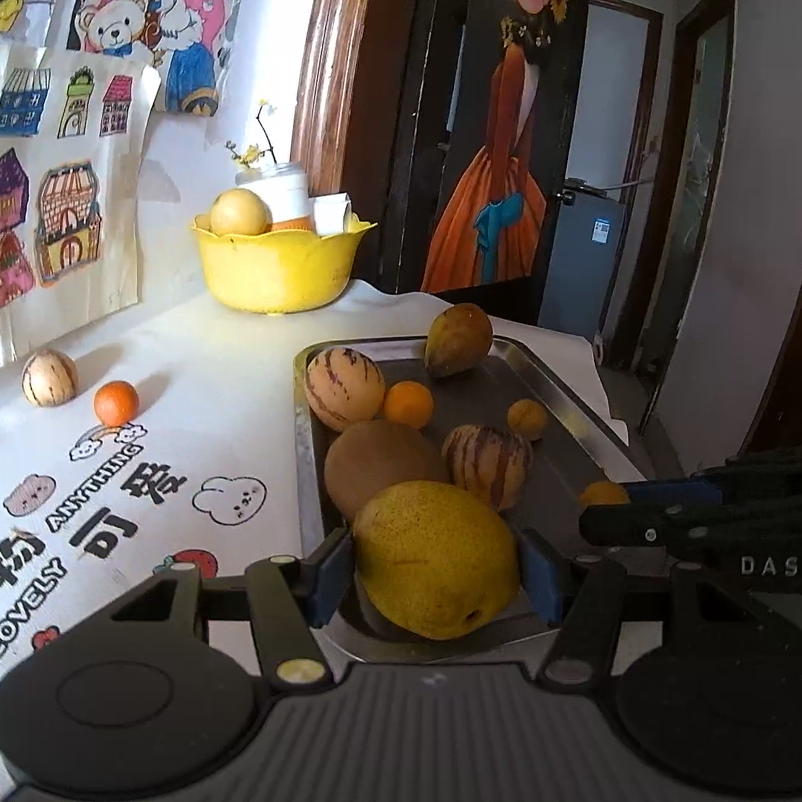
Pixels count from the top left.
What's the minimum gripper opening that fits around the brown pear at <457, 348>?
61 millimetres

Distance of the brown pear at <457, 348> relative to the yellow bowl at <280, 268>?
202 millimetres

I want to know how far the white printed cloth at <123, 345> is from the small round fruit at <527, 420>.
376 millimetres

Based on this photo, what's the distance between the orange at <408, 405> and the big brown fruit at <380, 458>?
89 millimetres

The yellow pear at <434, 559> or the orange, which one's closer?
the yellow pear

